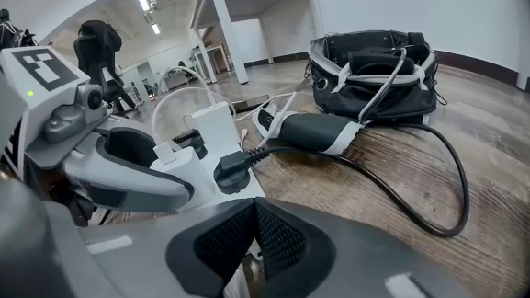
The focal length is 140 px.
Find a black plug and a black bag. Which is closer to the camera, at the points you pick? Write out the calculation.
Black plug: at (231, 175), depth ≈ 12.7 cm
Black bag: at (359, 82), depth ≈ 17.7 cm
Compare the depths: 12.7 < 17.7
Closer: black plug
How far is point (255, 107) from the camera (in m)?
0.41
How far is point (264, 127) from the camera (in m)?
0.22
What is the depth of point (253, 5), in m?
1.22
